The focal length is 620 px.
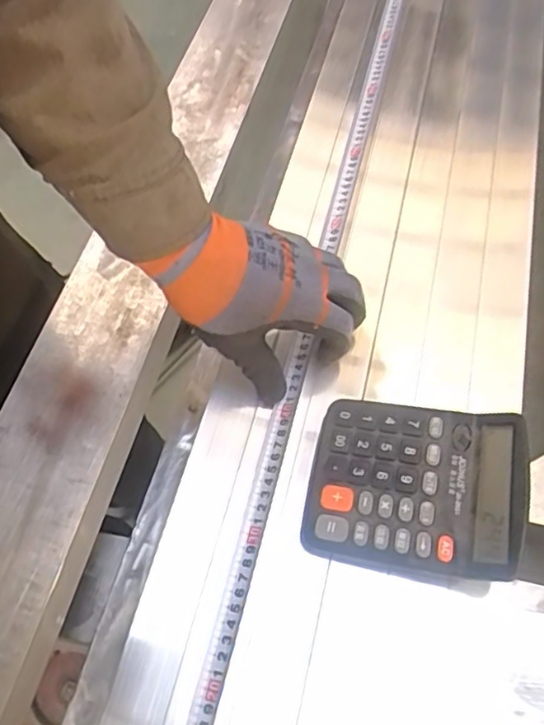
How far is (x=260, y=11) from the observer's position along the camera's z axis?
0.75 m

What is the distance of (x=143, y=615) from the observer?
829mm

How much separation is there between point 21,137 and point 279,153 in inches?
19.54

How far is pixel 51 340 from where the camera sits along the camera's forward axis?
52.4cm

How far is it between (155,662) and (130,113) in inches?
27.27

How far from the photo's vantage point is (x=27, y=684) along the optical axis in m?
0.42

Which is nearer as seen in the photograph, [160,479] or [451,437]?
[451,437]

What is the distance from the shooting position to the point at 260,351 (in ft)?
1.51

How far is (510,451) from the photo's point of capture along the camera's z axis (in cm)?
42.4

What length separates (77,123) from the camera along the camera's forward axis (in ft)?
1.16

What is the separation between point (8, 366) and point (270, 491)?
0.954ft

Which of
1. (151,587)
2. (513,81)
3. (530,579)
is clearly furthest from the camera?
(151,587)

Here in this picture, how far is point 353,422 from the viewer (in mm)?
462

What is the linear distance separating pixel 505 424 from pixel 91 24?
36.5 cm

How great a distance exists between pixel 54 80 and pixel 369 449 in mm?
312

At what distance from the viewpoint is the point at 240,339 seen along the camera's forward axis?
1.460ft

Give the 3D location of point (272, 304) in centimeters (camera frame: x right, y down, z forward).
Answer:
(0.0, -4.1, 43.1)

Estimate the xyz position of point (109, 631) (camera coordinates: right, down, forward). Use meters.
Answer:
(-0.140, 0.232, 0.541)

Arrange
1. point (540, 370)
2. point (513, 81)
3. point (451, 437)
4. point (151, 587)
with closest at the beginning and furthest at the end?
point (451, 437) < point (513, 81) < point (151, 587) < point (540, 370)

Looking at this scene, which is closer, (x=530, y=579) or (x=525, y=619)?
(x=525, y=619)

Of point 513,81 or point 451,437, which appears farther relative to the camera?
point 513,81

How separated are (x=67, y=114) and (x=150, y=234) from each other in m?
0.09

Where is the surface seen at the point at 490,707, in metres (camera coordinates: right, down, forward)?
(0.187, 0.295, 0.533)
